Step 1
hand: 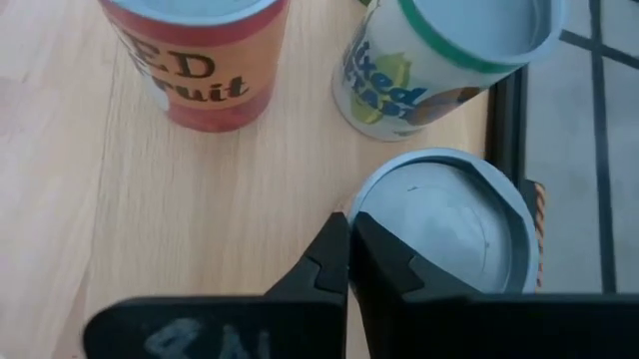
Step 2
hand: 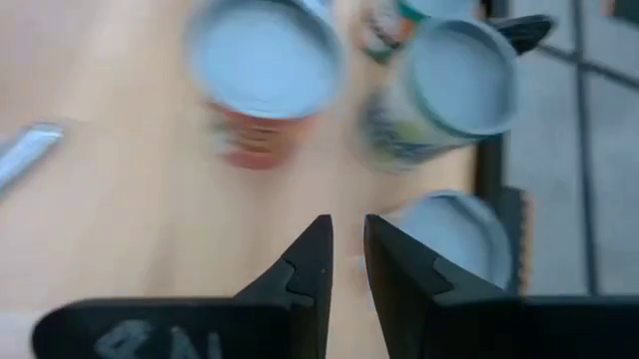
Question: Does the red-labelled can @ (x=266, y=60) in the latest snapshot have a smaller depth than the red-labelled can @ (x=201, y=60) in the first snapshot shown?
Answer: No.

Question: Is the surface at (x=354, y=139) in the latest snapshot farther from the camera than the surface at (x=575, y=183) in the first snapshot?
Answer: No.

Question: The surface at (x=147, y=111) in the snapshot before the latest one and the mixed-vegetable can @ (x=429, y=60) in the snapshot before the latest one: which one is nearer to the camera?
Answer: The mixed-vegetable can @ (x=429, y=60) in the snapshot before the latest one.

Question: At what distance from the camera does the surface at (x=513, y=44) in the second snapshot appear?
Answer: 33.2 centimetres.

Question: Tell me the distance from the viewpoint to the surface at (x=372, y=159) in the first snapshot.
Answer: 17.8 centimetres.

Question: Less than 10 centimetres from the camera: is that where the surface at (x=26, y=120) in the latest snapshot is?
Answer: No.

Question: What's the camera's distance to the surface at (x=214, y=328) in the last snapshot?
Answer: 3.3 centimetres.

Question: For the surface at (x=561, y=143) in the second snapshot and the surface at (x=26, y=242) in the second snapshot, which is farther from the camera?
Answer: The surface at (x=561, y=143) in the second snapshot.

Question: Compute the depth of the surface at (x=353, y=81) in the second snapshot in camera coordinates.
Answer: 23.5 centimetres.

